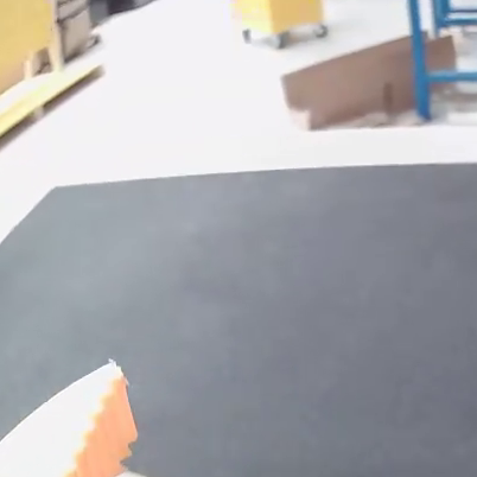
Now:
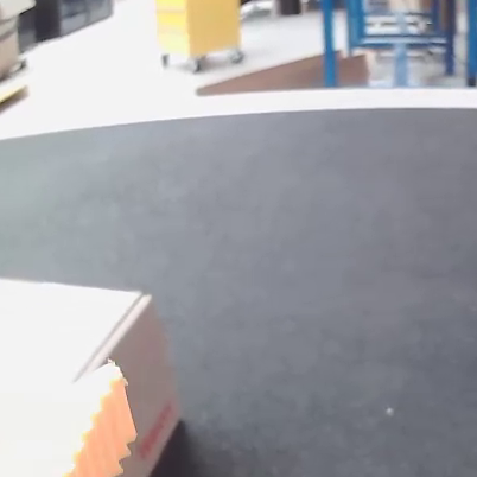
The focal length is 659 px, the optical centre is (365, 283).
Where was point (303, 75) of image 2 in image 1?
[389, 60]
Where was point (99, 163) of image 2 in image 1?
[189, 230]
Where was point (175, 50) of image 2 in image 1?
[256, 25]
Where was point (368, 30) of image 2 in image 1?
[452, 2]
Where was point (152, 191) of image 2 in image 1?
[251, 280]
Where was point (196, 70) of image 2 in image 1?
[279, 47]
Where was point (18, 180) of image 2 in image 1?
[103, 248]
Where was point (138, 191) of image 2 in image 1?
[235, 279]
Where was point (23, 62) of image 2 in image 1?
[96, 37]
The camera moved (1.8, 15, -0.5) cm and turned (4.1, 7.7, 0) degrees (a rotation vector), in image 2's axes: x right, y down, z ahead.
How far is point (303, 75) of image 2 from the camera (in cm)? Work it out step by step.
Match in image 1: (389, 60)
Lens distortion: too large to triangulate
Depth by eye ≈ 305.2 cm
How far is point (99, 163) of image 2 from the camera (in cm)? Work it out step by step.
Match in image 1: (189, 230)
Lens distortion: too large to triangulate
Depth by eye ≈ 80.2 cm
